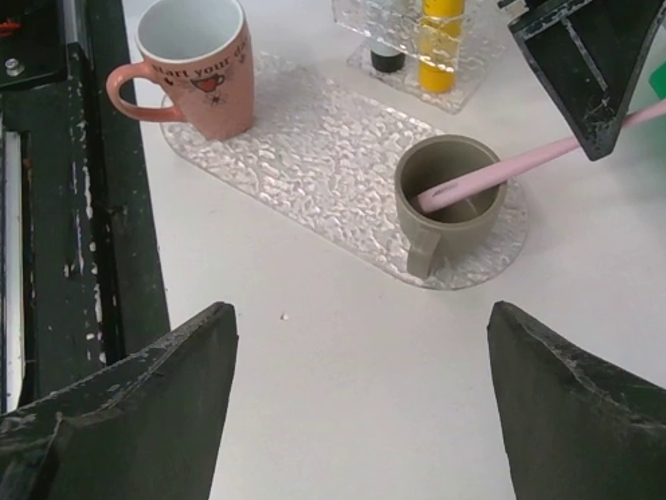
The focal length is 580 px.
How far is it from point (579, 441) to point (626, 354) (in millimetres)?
288

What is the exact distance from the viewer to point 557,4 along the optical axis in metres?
0.255

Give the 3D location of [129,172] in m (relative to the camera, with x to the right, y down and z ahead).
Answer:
(-0.150, -0.057, 0.438)

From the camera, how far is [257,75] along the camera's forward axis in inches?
18.28

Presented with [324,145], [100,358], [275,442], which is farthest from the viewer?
[324,145]

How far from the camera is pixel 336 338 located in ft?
1.170

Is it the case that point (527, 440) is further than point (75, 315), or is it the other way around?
point (75, 315)

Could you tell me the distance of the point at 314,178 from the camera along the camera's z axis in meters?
0.414

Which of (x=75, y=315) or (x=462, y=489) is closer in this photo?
(x=462, y=489)

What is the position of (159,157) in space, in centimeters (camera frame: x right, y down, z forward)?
(-12.7, -6.8, 43.4)

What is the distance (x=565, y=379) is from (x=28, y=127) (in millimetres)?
467

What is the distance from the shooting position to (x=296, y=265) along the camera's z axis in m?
0.382

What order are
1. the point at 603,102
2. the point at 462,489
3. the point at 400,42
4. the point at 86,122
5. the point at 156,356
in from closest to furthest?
the point at 156,356 < the point at 603,102 < the point at 462,489 < the point at 400,42 < the point at 86,122

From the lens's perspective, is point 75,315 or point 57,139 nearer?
point 75,315

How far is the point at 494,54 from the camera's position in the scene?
1.501 feet

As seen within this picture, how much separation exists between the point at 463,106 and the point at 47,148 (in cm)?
31.4

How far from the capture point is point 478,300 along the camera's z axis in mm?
360

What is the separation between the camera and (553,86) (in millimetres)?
282

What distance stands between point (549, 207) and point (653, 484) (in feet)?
1.138

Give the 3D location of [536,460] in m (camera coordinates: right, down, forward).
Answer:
(0.038, 0.040, 0.106)

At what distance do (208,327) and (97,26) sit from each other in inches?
19.09

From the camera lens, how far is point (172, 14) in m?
0.381

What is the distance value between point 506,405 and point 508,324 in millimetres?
19
